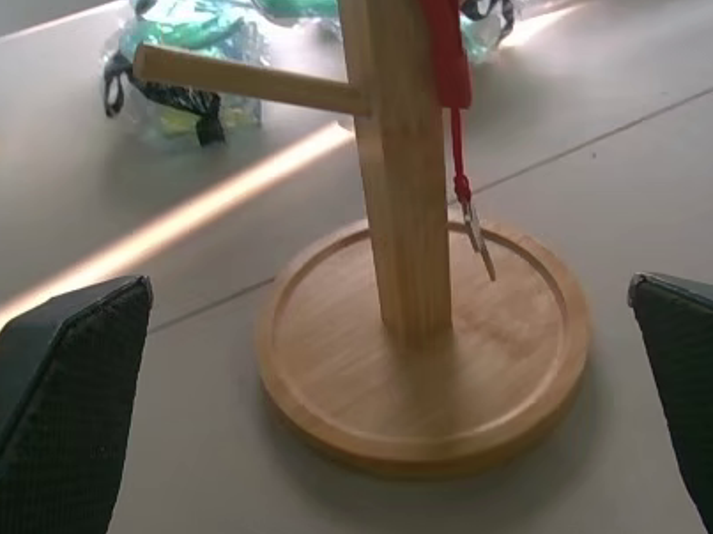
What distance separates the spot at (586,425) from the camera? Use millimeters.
About 243 millimeters
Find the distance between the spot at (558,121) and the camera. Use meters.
About 0.393 meters
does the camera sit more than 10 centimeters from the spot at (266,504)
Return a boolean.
True
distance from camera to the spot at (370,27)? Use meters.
About 0.181 meters
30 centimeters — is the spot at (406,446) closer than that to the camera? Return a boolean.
True
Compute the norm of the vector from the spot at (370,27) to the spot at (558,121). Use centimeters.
About 23.8 centimeters
